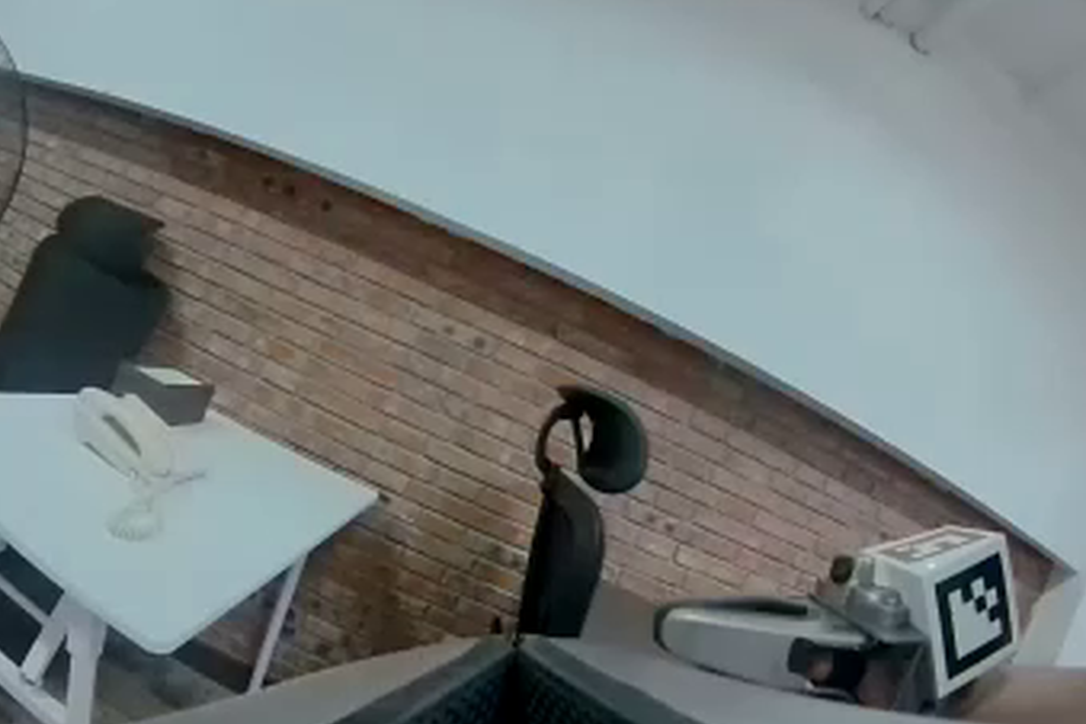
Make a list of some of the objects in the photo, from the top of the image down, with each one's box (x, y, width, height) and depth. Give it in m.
dark gray box: [112, 365, 99, 61]; 0.889 m
white table telephone: [74, 388, 128, 150]; 0.623 m

